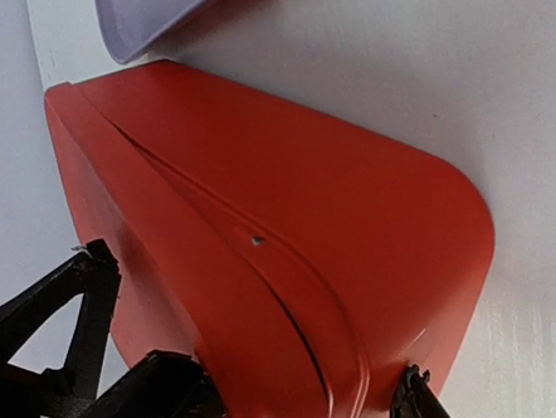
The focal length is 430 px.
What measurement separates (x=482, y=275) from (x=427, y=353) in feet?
0.07

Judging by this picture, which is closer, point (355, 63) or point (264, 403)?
point (264, 403)

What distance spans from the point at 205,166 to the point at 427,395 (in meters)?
0.07

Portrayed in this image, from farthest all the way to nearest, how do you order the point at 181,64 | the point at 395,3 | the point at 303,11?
the point at 181,64 → the point at 303,11 → the point at 395,3

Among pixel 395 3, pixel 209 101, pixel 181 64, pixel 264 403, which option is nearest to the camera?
pixel 264 403

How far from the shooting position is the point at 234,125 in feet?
0.39

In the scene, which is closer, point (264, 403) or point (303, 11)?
point (264, 403)

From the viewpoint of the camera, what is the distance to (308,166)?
0.10 m

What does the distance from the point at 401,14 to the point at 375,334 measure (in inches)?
2.57

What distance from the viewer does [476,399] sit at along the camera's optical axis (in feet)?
0.37

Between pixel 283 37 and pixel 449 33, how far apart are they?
2.17 inches

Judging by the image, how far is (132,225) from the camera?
8.8 centimetres

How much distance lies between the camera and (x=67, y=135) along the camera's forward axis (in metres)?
0.13

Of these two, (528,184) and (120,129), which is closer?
(528,184)

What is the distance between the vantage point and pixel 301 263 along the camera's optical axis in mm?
76

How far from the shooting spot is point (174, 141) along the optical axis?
0.374 ft

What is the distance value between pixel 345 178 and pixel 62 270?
98 millimetres

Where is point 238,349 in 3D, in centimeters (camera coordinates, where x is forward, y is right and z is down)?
(6.7, -0.6, 2.2)

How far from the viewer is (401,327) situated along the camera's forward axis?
7.1cm

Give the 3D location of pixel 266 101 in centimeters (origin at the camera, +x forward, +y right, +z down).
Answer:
(13.2, -0.4, -3.4)

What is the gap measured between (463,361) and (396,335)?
0.06m

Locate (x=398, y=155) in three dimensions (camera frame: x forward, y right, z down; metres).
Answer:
(0.100, 0.029, -0.013)

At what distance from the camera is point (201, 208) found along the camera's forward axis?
9.1cm
